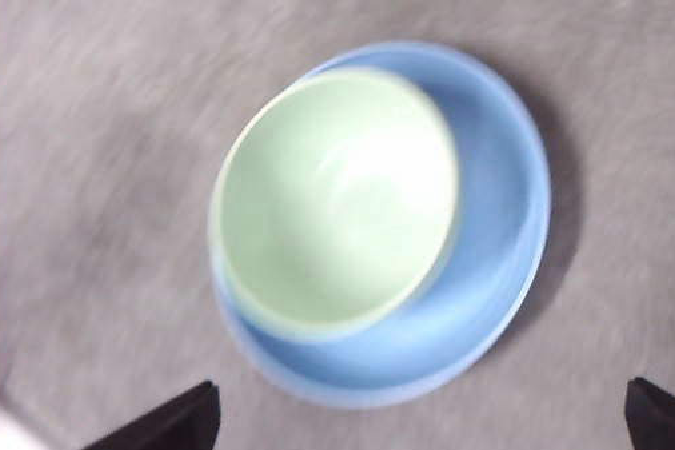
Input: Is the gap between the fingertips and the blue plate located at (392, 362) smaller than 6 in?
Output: No.
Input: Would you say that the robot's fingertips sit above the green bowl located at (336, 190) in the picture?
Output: No.
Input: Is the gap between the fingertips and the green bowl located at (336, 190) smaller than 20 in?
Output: Yes.
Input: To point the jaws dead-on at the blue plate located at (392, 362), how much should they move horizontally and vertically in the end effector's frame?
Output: 0.6 in left, then 3.7 in down.
